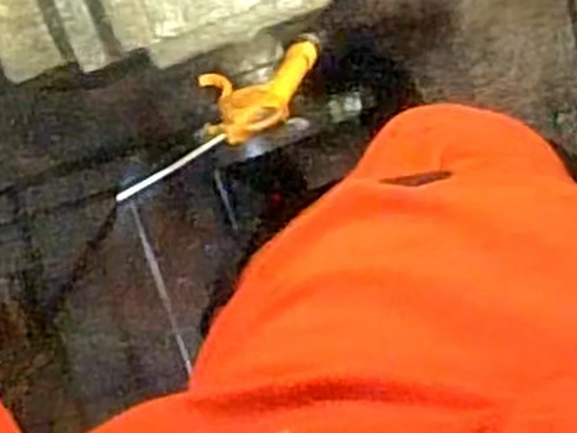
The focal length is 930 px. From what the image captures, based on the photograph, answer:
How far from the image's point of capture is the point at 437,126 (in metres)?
0.626

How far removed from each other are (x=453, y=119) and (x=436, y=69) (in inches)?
32.06

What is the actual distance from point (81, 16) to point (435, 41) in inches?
31.26

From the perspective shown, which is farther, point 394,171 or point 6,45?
point 6,45

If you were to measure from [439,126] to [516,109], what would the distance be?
33.74 inches

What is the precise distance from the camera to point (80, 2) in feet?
2.452

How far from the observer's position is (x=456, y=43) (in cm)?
143.0

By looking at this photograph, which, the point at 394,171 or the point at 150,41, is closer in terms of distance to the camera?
the point at 394,171

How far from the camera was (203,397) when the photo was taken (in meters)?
0.322

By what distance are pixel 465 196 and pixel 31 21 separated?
0.475m

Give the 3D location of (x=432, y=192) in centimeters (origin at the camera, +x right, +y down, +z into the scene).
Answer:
(6.9, -1.2, 45.4)

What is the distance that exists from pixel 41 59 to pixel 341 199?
400 millimetres

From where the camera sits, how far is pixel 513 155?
0.608 m

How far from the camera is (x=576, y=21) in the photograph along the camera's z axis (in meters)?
1.394

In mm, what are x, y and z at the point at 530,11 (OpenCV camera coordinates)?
(364, -310, 1409)

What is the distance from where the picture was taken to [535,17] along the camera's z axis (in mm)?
1408

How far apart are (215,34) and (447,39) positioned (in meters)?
0.775

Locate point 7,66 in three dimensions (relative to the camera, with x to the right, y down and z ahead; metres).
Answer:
(-0.241, -0.128, 0.776)

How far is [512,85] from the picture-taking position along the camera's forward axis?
1434mm

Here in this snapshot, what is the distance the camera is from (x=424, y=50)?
1.434 meters
